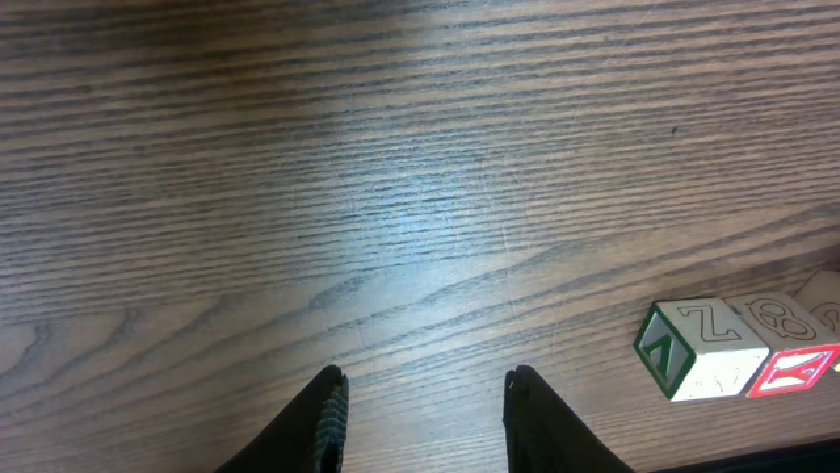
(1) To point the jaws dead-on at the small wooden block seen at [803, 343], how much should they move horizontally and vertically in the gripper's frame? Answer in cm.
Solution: Move 15.0 cm to the right and 3.7 cm down.
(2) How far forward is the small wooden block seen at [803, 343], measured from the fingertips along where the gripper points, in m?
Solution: Roughly 0.059 m ahead of the tips.
